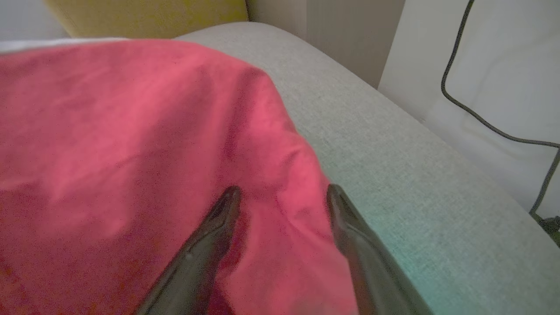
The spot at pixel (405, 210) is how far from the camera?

about 126 millimeters

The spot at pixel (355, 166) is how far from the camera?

about 144 millimeters

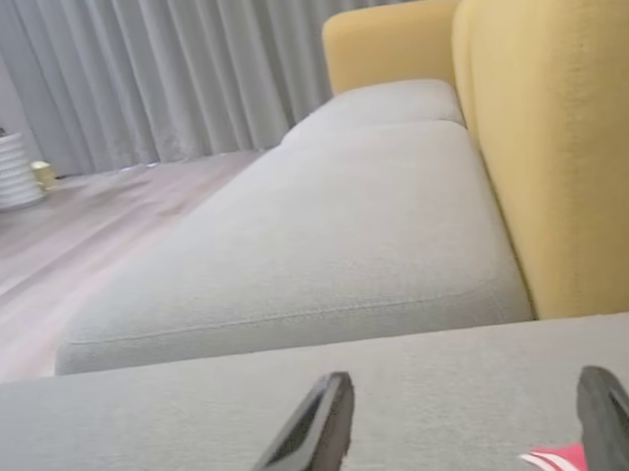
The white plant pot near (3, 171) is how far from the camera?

about 3546 millimeters

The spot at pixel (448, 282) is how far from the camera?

about 613 millimeters

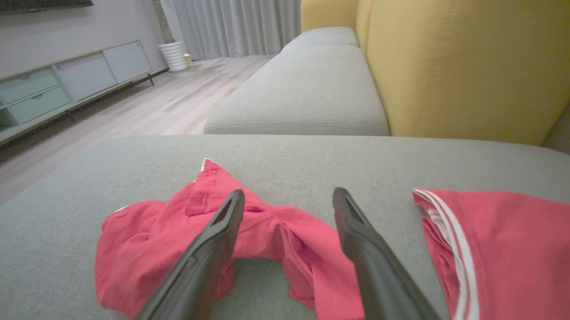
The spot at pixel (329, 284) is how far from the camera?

about 168 millimeters

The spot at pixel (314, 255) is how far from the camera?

about 185 millimeters

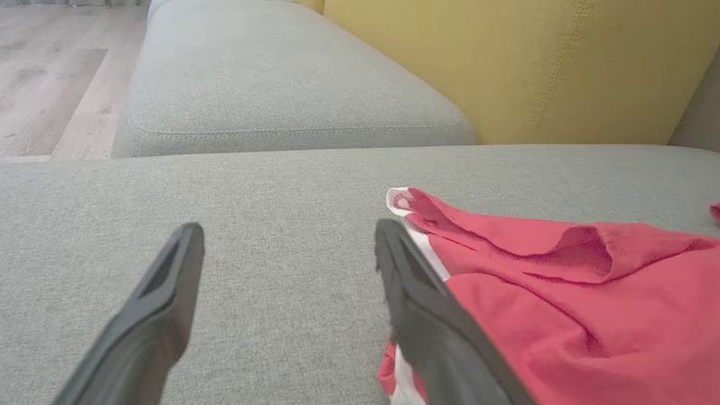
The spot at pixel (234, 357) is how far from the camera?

about 221 millimeters

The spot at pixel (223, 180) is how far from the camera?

about 377 millimeters

